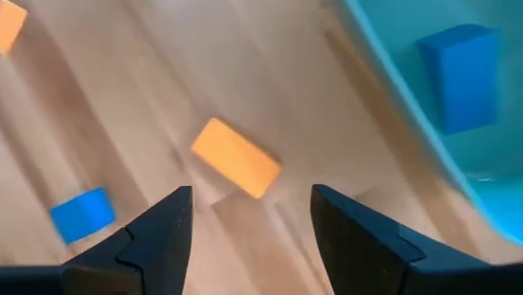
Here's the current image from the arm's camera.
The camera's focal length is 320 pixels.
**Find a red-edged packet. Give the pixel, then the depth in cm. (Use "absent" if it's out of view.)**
absent

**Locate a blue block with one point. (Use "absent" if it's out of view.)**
(463, 75)

